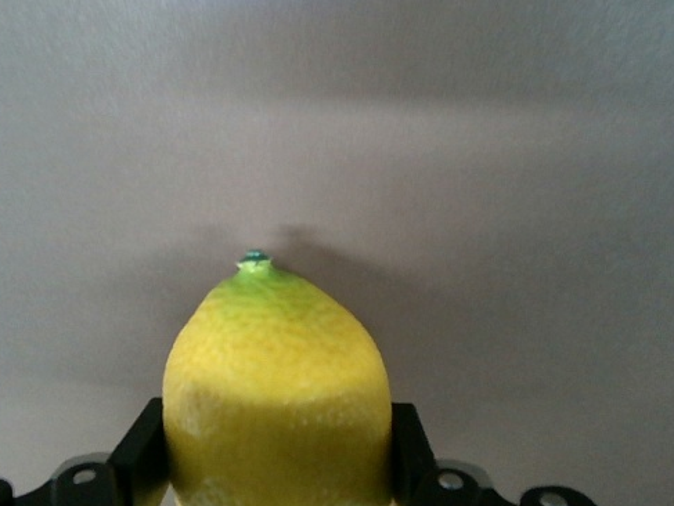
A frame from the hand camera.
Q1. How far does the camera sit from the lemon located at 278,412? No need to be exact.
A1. 12 cm

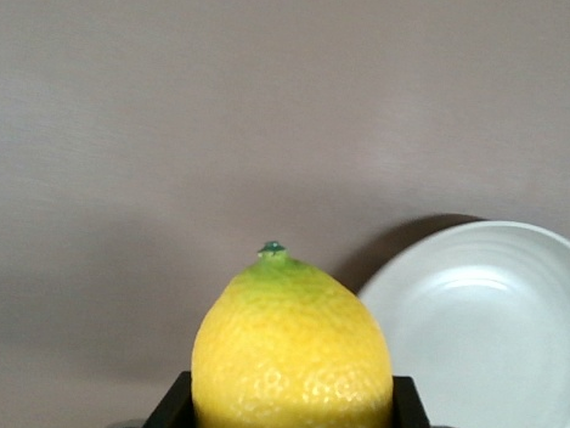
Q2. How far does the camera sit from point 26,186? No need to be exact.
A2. 24 cm

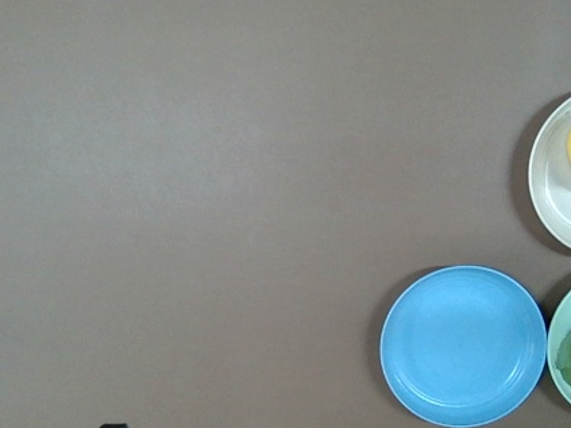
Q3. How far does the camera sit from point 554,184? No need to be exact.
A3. 59 cm

